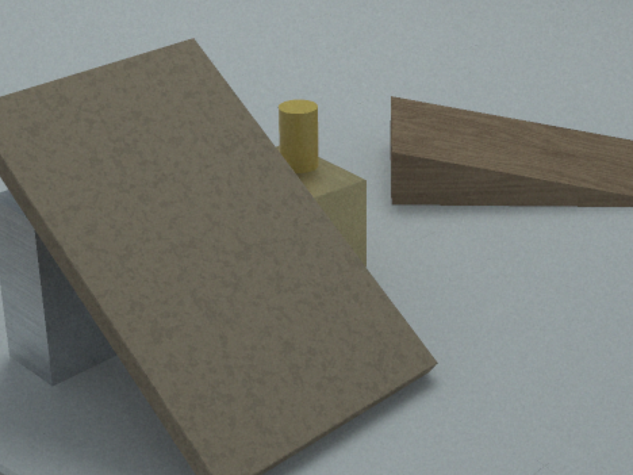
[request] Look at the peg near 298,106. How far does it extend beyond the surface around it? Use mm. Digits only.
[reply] 35
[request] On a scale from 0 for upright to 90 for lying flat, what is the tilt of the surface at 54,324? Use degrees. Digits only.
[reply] 0
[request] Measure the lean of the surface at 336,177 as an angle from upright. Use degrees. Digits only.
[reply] 90
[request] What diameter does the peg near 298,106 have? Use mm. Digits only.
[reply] 21
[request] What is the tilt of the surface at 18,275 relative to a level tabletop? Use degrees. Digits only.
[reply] 90
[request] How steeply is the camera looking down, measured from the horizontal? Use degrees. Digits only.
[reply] 27
